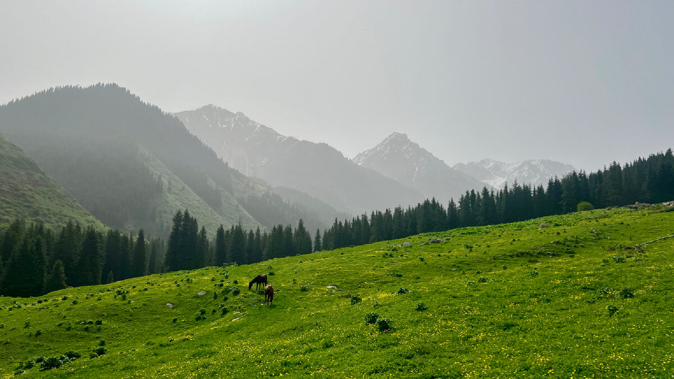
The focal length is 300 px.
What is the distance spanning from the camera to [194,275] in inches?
1949

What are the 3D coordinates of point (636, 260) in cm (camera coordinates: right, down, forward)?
(2432, 580, 2414)

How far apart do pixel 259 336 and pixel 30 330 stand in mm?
23529

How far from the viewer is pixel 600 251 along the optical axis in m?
35.0

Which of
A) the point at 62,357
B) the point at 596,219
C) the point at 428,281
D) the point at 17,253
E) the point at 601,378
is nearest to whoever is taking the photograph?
the point at 601,378

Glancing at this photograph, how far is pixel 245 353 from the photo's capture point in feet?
60.0

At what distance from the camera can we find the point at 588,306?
17094mm

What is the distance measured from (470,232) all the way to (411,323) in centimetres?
4956

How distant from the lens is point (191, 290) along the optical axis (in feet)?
123

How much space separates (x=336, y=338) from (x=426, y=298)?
8498 millimetres

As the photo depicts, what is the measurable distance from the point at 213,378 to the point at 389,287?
67.3 ft

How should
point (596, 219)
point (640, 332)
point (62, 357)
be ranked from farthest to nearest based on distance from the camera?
point (596, 219) > point (62, 357) > point (640, 332)

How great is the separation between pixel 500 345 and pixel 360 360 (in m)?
6.83

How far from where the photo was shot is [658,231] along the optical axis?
3984cm

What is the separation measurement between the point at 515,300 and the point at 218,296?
98.5 ft

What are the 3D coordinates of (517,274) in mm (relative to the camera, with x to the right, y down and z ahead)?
(15949, 7540, 26219)

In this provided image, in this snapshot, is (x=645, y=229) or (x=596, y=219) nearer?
(x=645, y=229)

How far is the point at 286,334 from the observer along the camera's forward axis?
21.5 m

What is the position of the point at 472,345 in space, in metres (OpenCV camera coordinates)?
(6.69, 7.73, 14.70)

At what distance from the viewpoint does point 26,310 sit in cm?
3394

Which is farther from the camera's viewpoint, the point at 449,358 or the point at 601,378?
the point at 449,358

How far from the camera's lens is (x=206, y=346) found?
22.1 m

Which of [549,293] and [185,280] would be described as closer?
[549,293]
